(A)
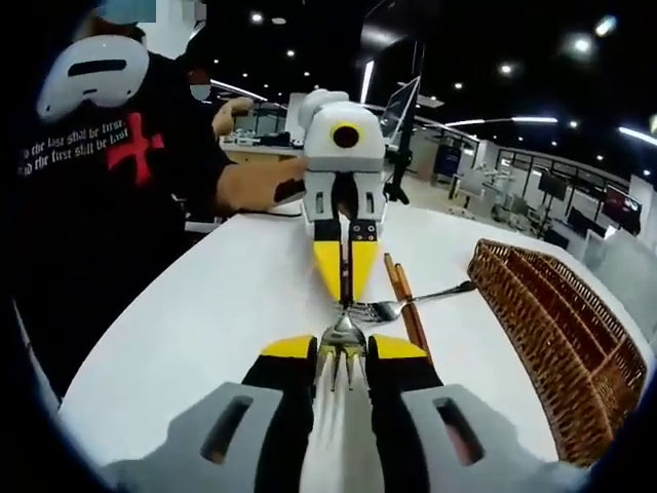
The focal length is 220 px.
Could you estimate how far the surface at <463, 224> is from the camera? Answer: 0.52m.
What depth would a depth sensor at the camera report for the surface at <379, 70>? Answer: 3.48m.
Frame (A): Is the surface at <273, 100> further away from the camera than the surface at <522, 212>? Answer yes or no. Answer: Yes.
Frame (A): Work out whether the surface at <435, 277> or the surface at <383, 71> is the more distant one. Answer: The surface at <383, 71>.
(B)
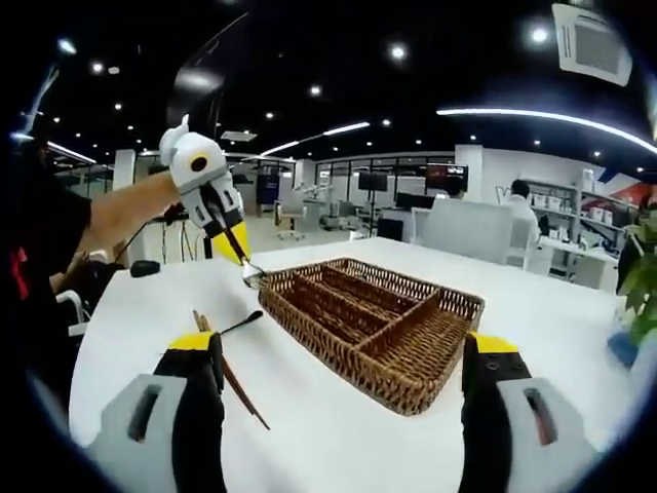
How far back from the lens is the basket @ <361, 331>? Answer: 0.30m.
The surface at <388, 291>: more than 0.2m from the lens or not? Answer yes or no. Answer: Yes.
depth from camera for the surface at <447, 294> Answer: 0.36m.
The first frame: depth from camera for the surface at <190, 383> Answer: 0.09m.
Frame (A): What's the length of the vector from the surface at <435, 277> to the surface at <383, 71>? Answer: 4.87m.
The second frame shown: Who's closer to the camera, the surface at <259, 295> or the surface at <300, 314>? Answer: The surface at <300, 314>.
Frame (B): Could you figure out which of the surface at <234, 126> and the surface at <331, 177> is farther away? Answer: The surface at <331, 177>.
